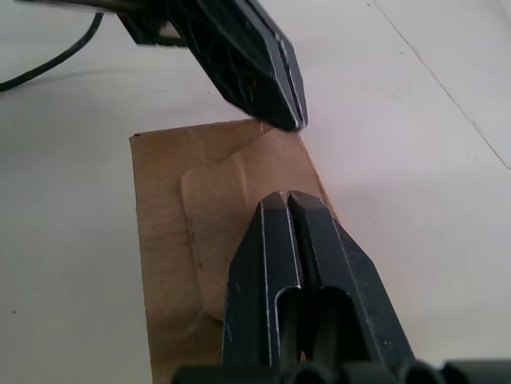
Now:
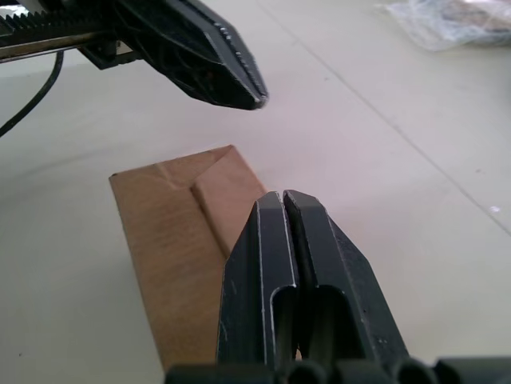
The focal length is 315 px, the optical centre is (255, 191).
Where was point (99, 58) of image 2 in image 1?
moved
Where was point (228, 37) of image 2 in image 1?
moved
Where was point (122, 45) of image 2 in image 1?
moved
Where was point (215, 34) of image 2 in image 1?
moved
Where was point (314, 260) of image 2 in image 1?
on the gripper
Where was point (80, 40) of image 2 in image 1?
moved
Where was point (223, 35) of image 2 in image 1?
moved
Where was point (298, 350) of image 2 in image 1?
on the gripper
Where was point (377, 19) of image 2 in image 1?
out of view
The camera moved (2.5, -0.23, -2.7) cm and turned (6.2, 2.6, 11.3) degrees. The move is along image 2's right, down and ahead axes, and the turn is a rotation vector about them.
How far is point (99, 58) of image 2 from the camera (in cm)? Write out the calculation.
Match in image 1: it moved, so can't triangulate
Estimated depth ≈ 13.6 cm
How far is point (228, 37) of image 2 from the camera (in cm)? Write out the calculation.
Match in image 1: it moved, so can't triangulate
Estimated depth ≈ 10.8 cm
